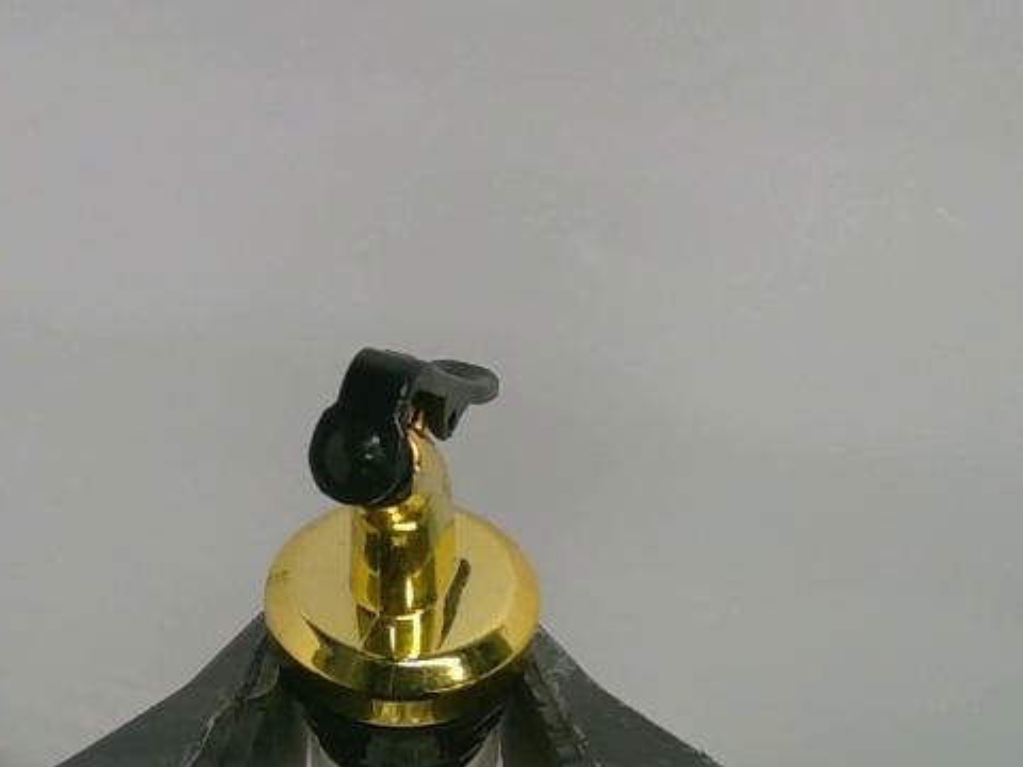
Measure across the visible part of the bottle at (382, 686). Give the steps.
True span ≈ 2.7 cm
Edge pixels: (290, 686), (510, 686)
Span in the image = 510 - 290 = 220 px
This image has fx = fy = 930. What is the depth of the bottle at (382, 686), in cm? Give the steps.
Depth = focal length · true span / span in the image = 930 · 2.7 / 220 = 11.4 cm
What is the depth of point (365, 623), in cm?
11.2
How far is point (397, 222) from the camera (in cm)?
31.0
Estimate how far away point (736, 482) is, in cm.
33.7
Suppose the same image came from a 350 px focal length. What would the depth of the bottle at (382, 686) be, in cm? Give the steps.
Depth = focal length · true span / span in the image = 350 · 2.7 / 220 = 4.3 cm
